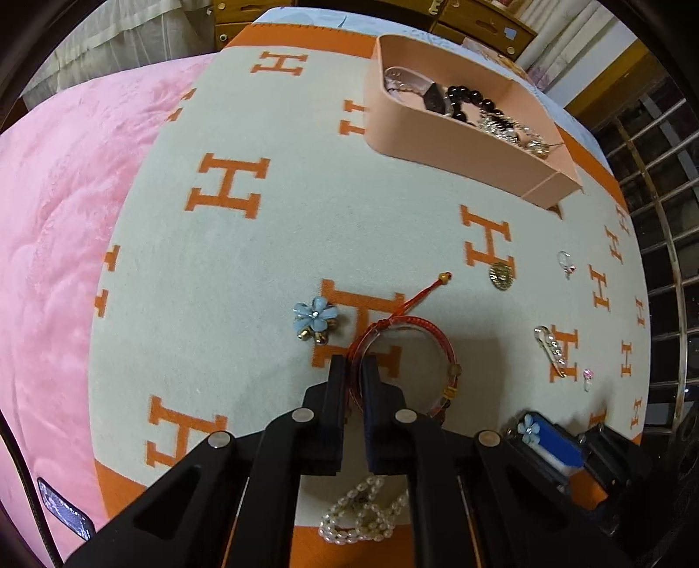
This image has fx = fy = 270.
Q1. Is distance camera to the point at [403, 146] smaller than 0.32 meters? Answer yes or no.
A1. yes

Q2. Under 0.33 meters from the camera, the point at [372, 341]? Answer yes or no.
A2. yes

Q3. Compute the depth of the point at [198, 213] in camera coordinates. No need to be exact.
A3. 0.13 meters

Q4. The point at [166, 424] or the point at [258, 103], farther from camera?
A4. the point at [258, 103]

Q5. What is the true 3D distance from the point at [403, 146] to the point at [166, 424]? No need to be exact.
A5. 0.22 meters

Q6. Work out how far the point at [241, 197] is from the camera's viewpoint. No need to be exact.
A6. 0.14 meters

Q7. Work out how far the point at [531, 371] is from the camera's viewpoint. No need to be exact.
A7. 0.15 meters

